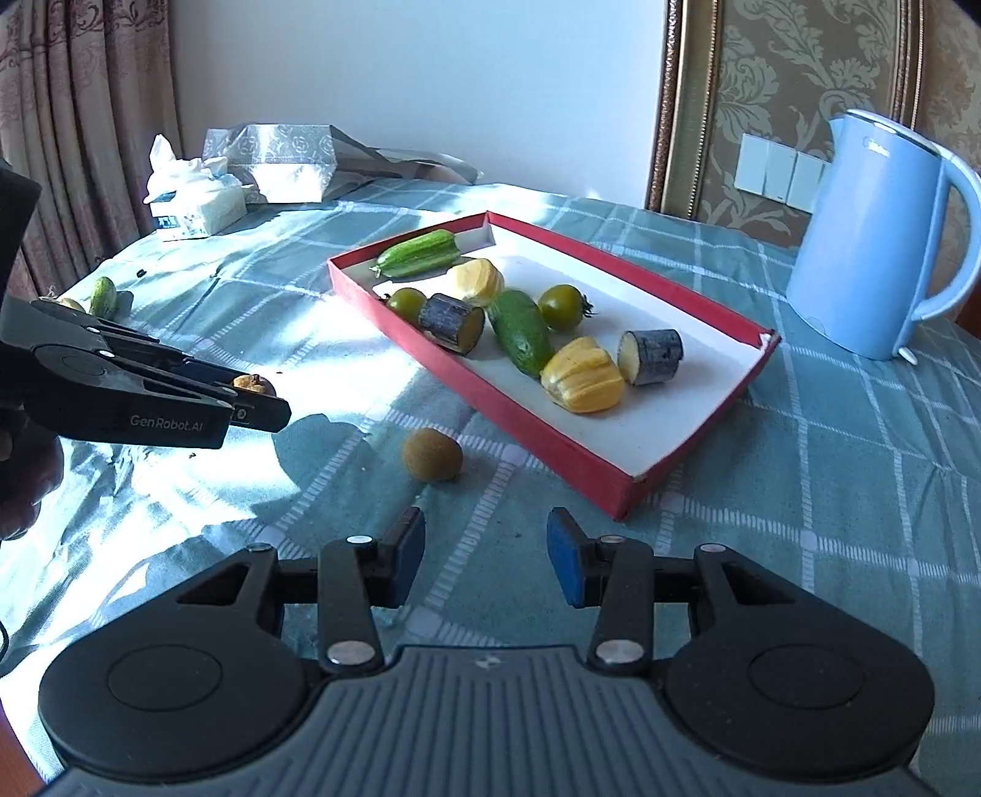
Laying a cloth over one half of the frame, right or left, which half leaves the blue kettle covered?
right

For an arm entering from the right edge of the camera's view, which of the smaller brown fruit at (430,455) or the blue kettle is first in line?
the blue kettle

If a scanner read this picture from top to bottom, which of the smaller brown fruit at (430,455) or the blue kettle would get scanned first?
the blue kettle

